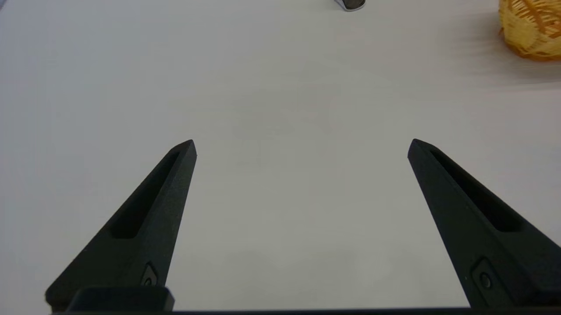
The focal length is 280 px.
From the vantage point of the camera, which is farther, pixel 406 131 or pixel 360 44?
pixel 360 44

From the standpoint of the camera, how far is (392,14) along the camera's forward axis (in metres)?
0.322

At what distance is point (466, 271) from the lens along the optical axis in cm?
8.5

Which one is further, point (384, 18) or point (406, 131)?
point (384, 18)

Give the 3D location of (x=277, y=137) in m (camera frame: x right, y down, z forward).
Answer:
(-0.006, -0.021, 0.248)

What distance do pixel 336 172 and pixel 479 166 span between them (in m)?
0.116

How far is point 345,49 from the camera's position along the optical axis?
0.297m

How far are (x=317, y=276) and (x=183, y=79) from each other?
22.5cm

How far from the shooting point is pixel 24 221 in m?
0.220

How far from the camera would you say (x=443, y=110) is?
0.255m

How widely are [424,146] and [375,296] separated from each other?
0.122 metres

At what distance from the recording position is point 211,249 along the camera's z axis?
8.06 inches

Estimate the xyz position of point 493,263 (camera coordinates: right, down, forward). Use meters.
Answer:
(0.054, 0.027, 0.073)

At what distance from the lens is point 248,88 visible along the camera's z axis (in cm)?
27.6

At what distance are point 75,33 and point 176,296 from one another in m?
0.326

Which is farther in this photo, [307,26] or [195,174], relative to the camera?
[307,26]

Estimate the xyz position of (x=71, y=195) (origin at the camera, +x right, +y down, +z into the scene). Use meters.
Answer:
(-0.174, 0.028, 0.229)

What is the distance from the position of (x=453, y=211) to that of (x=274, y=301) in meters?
0.138

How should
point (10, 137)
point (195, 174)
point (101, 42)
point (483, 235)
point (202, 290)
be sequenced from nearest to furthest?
point (483, 235) < point (202, 290) < point (195, 174) < point (10, 137) < point (101, 42)

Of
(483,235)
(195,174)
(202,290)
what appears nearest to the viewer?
(483,235)

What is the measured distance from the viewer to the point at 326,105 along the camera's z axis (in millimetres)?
263

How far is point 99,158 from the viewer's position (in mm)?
245

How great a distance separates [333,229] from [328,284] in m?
0.038
